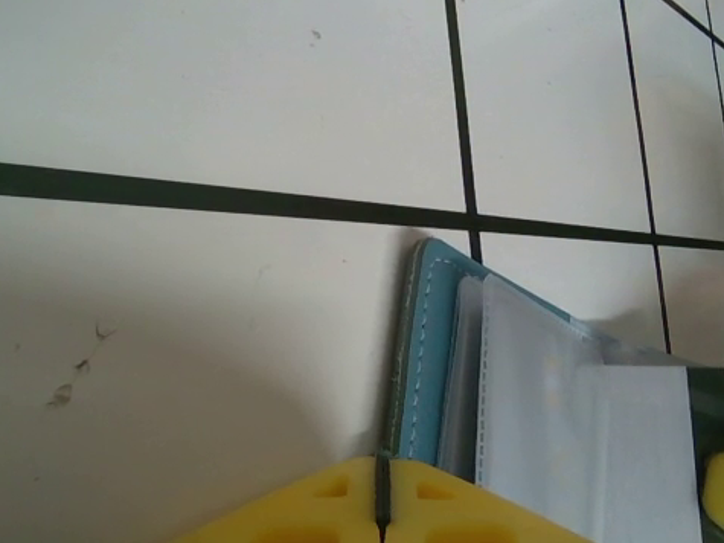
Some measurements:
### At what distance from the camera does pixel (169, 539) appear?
8.0 centimetres

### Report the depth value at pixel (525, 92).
15.5 centimetres

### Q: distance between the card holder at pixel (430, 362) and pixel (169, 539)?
5.4 centimetres

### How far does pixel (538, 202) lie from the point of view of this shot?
15.3 centimetres

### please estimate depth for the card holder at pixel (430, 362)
11.3 centimetres

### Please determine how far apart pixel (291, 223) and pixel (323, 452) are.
3.8 centimetres

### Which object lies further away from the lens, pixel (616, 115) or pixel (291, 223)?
pixel (616, 115)

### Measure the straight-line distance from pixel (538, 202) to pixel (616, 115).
6.4 centimetres

